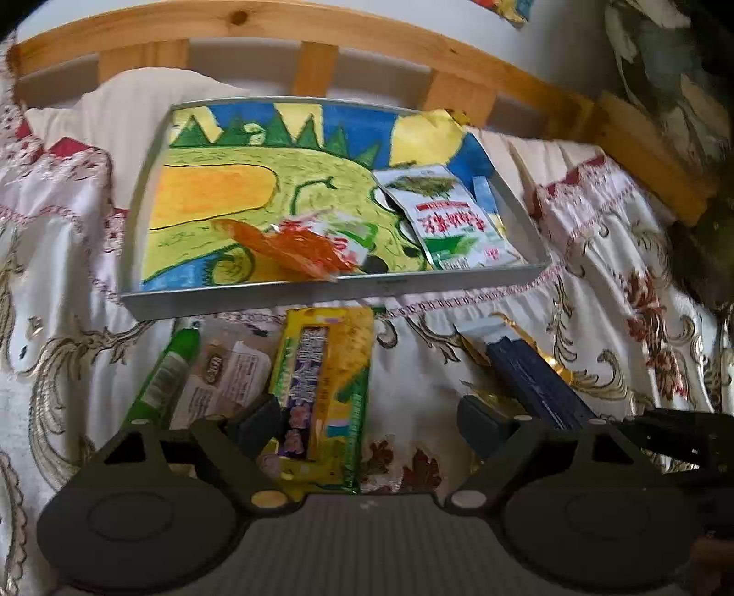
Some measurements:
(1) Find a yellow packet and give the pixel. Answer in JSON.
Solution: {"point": [321, 390]}
